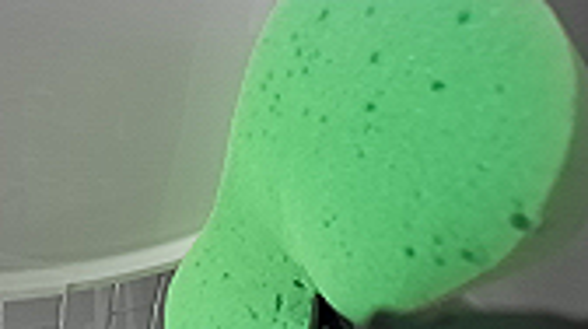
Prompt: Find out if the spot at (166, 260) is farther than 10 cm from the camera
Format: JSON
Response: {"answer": true}

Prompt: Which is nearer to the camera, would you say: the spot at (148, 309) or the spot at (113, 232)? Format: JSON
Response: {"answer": "spot at (113, 232)"}

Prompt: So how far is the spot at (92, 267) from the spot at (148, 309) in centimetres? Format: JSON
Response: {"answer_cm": 47.5}

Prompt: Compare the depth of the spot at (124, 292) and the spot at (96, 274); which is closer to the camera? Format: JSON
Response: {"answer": "spot at (96, 274)"}

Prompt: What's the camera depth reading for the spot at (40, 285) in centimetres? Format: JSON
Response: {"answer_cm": 18.9}

